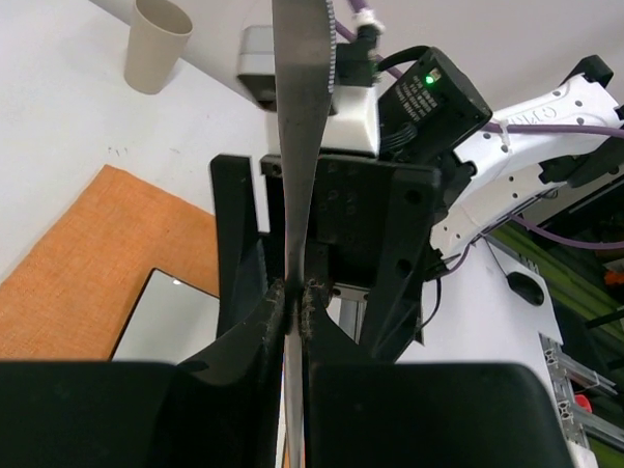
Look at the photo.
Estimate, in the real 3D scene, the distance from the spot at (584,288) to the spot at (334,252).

~148.2 inches.

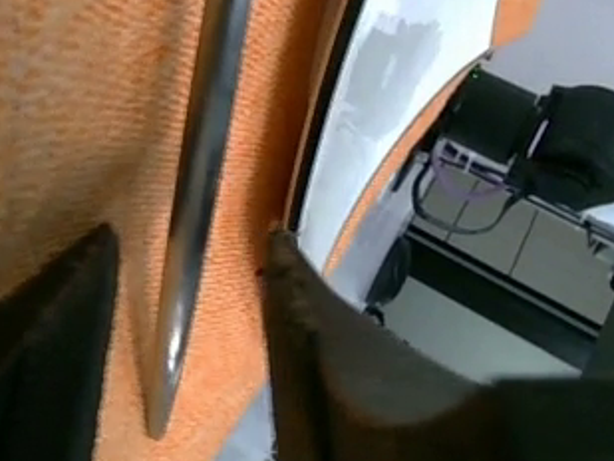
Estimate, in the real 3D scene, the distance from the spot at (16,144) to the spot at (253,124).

~3.3 inches.

